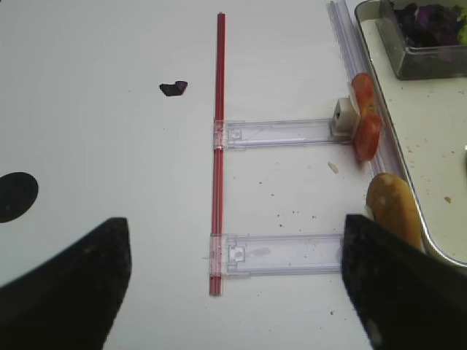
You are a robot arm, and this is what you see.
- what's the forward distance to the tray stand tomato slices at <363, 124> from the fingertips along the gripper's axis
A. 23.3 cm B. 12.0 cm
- A
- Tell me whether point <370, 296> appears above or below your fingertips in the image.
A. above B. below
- B
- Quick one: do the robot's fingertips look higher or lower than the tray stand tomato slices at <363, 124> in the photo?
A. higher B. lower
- B
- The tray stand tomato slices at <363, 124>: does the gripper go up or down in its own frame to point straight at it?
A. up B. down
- B
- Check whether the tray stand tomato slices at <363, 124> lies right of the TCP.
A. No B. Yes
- B
